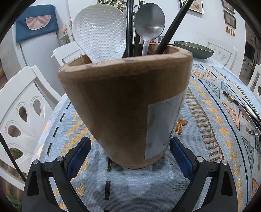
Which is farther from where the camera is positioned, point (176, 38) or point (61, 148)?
point (176, 38)

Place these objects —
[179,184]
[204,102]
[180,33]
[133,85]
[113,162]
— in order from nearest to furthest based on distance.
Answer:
1. [133,85]
2. [179,184]
3. [113,162]
4. [204,102]
5. [180,33]

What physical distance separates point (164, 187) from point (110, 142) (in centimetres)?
9.1

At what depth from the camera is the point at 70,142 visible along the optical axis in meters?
0.14

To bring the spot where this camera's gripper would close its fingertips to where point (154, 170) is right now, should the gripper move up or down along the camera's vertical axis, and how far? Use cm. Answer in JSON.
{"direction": "down", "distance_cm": 4.1}

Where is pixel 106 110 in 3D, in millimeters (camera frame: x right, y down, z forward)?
(-10, 0, 42)

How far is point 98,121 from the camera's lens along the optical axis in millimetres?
50

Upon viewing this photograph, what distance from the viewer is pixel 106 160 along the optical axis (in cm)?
12.1

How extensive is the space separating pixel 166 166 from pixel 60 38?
103.8 centimetres

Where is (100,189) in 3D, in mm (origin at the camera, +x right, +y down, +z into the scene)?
(-37, 100, 90)

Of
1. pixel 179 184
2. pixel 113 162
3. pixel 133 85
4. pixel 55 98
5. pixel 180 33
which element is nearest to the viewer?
pixel 133 85

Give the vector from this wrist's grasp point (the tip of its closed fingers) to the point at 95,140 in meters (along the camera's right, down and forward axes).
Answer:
(-0.053, 0.014, 0.013)

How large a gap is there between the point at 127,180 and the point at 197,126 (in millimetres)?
135

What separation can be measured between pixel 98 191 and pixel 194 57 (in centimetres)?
65.2

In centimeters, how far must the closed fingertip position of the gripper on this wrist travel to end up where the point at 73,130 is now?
10.8

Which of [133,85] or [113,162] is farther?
[113,162]

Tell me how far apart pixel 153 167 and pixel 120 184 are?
46 millimetres

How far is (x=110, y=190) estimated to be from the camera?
0.09m

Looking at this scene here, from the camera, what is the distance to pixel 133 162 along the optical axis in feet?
0.29

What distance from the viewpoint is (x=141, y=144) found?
65 millimetres

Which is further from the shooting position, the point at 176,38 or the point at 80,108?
the point at 176,38

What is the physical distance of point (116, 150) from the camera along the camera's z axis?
73 mm

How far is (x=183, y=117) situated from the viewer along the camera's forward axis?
0.515ft

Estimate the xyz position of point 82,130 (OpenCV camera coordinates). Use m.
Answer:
(-0.083, 0.037, 0.160)

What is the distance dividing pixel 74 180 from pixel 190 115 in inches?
8.48

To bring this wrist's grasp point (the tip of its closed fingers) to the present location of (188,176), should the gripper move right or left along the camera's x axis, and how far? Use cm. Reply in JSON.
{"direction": "right", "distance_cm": 5.0}

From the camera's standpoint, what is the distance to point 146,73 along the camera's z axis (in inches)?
1.21
